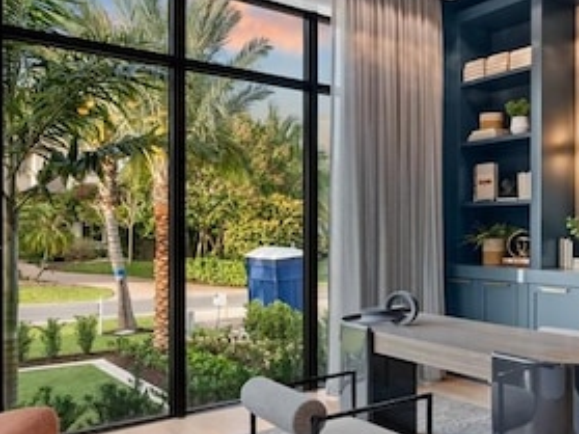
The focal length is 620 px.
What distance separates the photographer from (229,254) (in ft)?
14.6

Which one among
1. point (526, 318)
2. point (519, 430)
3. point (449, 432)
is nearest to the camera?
point (519, 430)

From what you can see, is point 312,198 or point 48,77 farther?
point 312,198

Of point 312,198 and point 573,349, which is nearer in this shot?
point 573,349

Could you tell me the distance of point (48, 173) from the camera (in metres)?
3.89

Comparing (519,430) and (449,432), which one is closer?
(519,430)

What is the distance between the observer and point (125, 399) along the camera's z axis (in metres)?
4.10

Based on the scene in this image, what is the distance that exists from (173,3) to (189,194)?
4.02 feet

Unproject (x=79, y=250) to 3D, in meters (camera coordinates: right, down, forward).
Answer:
(-1.18, 0.20, 3.95)

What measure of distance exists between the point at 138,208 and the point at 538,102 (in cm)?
285

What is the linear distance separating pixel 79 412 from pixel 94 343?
1.33 ft

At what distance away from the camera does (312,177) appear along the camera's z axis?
4.73 meters

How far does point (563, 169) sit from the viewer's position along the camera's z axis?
4370mm

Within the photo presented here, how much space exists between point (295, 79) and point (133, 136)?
1240 millimetres

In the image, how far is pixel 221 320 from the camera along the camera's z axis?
4.41m

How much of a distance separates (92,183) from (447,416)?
2624 mm

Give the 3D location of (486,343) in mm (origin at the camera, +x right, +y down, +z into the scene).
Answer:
(829, 531, 2465)

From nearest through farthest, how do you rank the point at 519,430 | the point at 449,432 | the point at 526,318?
the point at 519,430 < the point at 449,432 < the point at 526,318

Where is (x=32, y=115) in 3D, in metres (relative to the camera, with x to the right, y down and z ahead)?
(-1.40, -0.57, 3.87)

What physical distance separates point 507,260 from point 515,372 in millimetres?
2831

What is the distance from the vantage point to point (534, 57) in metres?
4.34

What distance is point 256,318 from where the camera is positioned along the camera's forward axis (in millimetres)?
4575

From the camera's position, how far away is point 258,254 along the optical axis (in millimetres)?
4578
